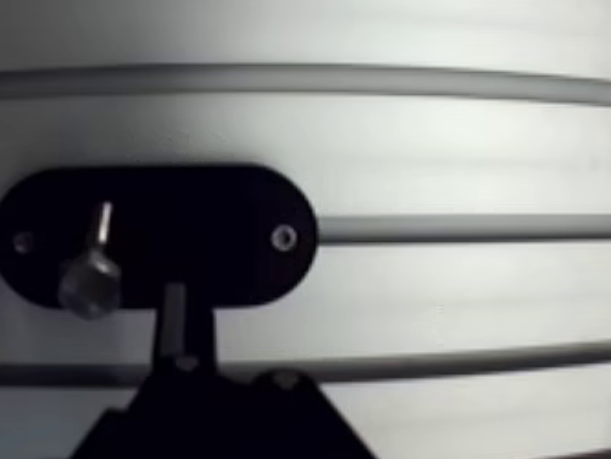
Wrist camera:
How far into the scene is the spot at pixel column 417, row 410, counting from the camera?
0.254 m.
camera to the spot at pixel column 257, row 68 distance pls
0.226 m.
From where this photo was taken, how far away is the spot at pixel column 408, row 327?
0.246 m.
distance camera the spot at pixel column 444, row 6
0.226 m.
Say the depth of the spot at pixel column 4, row 344.
0.223 m.
How far away does the spot at pixel column 144, row 65 sit from the point where this was shot?
0.218 m.
Please tell me the depth of the spot at pixel column 283, row 177 as seen from the camera.
0.219 m.
